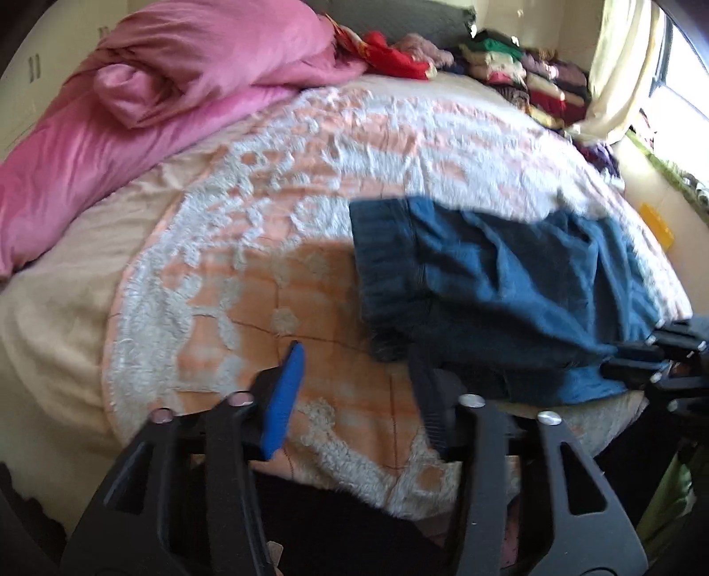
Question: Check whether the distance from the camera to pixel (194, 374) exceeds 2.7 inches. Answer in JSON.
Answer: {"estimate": true}

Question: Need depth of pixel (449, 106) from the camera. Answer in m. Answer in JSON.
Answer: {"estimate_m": 0.547}

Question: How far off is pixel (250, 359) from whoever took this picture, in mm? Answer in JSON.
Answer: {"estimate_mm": 163}

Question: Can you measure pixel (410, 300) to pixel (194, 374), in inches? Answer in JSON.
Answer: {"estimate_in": 5.6}

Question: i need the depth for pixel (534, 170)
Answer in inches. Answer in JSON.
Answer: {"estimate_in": 15.4}

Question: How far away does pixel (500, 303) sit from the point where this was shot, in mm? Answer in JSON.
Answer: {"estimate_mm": 128}

